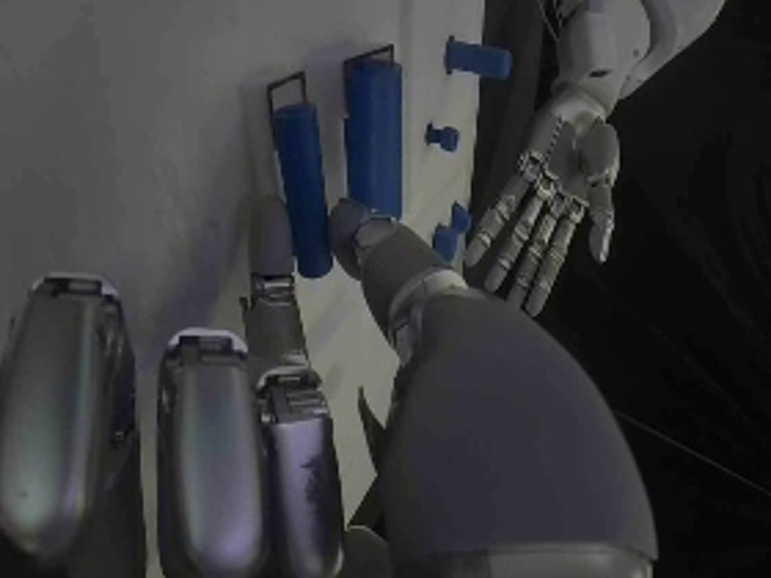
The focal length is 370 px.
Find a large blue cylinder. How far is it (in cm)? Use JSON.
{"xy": [373, 86], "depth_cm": 14.5}
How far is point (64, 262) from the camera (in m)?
0.089
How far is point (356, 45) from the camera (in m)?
0.166
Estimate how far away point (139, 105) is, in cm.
9.5
